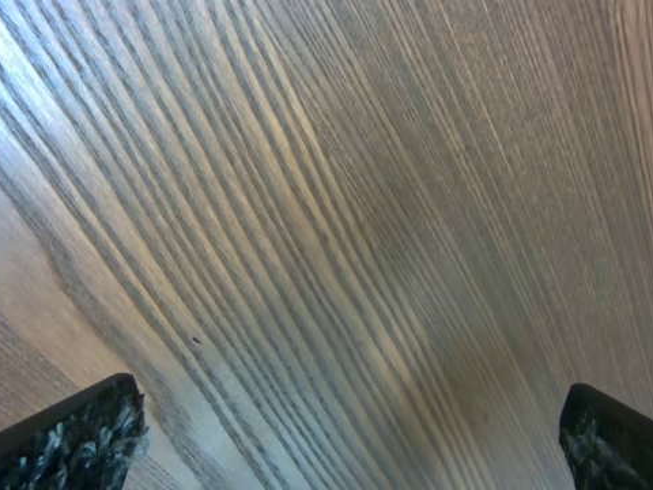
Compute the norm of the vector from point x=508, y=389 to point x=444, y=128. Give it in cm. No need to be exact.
15
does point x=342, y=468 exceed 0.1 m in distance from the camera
yep
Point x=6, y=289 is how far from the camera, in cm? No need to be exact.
19
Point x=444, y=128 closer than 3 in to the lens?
nope
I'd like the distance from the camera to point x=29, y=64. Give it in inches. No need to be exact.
6
